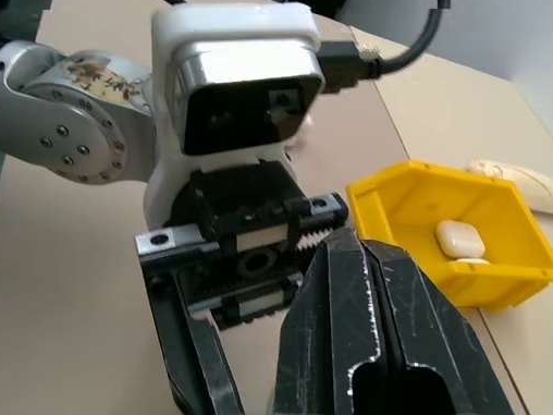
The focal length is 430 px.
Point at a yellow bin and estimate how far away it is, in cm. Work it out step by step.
Position in the image: (396, 204)
Edge pixels: (381, 170), (543, 287)
Span in pixels = √((543 - 381)² + (287 - 170)²) = 200 px
Real span ≈ 17.2 cm
Distance = focal length × real span / span in pixels = 430 × 17.2 / 200 = 37.0 cm
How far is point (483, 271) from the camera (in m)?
0.332
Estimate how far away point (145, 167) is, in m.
0.220
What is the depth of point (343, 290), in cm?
6.8
